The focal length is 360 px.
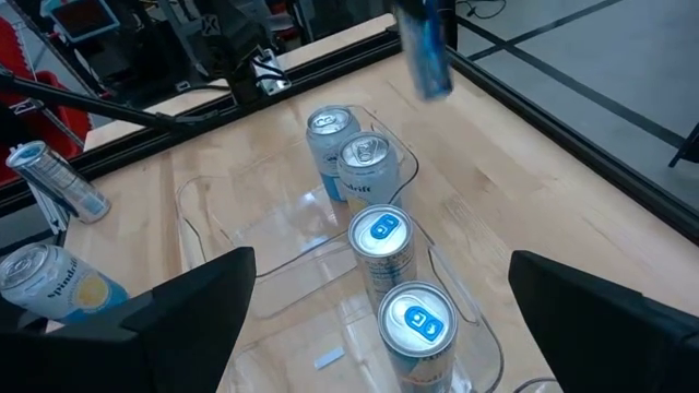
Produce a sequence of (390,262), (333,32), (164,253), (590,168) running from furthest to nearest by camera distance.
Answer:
(333,32) > (164,253) > (590,168) > (390,262)

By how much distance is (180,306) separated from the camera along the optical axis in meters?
0.067

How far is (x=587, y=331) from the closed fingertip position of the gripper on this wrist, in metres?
0.053

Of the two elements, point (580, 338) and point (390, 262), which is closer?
point (580, 338)

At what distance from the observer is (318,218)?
488mm

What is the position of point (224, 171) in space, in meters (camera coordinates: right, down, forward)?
(-0.216, -0.044, 0.594)

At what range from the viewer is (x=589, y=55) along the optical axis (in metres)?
1.980

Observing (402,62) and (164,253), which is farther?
(402,62)

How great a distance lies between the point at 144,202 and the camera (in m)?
0.585

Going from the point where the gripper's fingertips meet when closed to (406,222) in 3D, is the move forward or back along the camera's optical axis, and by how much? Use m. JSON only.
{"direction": "forward", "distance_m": 0.181}

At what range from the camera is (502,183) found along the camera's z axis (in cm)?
46.3

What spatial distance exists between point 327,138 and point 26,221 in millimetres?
600

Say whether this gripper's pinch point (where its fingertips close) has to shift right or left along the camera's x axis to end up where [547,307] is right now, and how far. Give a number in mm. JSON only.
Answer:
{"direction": "right", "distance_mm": 39}

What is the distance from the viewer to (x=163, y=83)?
2.682 m

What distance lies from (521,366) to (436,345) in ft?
0.528

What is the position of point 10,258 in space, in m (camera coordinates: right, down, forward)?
(-0.359, 0.063, 0.368)

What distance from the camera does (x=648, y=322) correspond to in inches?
2.52

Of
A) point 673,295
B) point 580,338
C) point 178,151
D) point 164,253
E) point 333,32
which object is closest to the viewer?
point 580,338

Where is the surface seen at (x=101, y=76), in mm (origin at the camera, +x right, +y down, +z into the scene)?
(-1833, -881, 2548)

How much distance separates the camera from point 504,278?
1.252 ft

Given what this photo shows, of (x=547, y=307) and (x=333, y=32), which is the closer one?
(x=547, y=307)

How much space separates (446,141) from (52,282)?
0.514 meters

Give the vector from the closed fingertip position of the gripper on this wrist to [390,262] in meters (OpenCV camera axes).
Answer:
(0.019, 0.032, 0.170)

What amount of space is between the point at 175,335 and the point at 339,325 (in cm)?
33.9

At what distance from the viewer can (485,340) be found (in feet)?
1.136

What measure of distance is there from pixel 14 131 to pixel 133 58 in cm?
256.0

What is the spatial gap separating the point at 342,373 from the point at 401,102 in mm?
447
